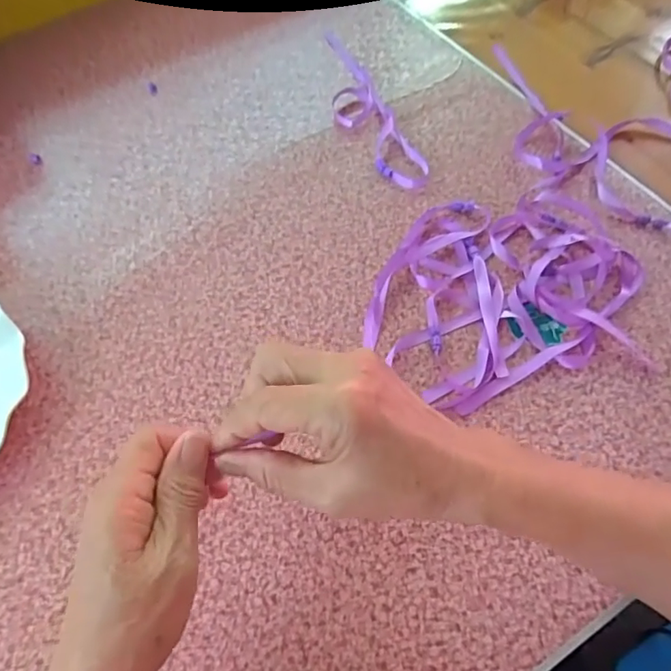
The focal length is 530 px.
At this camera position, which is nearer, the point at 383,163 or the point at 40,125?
the point at 383,163

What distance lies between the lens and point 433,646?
321 millimetres

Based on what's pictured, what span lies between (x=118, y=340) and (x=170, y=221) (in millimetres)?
127

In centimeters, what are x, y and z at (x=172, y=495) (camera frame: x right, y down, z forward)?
(-7.9, 7.8, 25.8)

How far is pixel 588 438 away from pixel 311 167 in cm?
34.3

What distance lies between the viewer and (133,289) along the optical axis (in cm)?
46.1

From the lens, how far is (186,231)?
487mm

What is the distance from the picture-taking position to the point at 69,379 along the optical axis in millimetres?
422

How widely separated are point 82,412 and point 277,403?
0.232m

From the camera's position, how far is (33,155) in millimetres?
539

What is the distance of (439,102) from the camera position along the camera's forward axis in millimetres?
555

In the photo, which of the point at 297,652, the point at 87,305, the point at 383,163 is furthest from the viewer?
the point at 383,163

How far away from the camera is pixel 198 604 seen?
33.9 cm

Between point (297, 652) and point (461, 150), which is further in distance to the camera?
point (461, 150)

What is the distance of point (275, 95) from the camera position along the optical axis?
0.573m

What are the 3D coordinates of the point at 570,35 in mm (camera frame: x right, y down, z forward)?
(268, -343, 603)

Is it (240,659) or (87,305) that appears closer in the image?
(240,659)

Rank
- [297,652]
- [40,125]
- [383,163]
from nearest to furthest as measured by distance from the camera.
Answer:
1. [297,652]
2. [383,163]
3. [40,125]

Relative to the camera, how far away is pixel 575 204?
47.6cm

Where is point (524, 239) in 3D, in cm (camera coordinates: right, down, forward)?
(16.7, -8.6, 46.8)

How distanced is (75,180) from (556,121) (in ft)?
1.588

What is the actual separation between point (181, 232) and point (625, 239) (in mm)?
396

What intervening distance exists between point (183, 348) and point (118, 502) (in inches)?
7.75
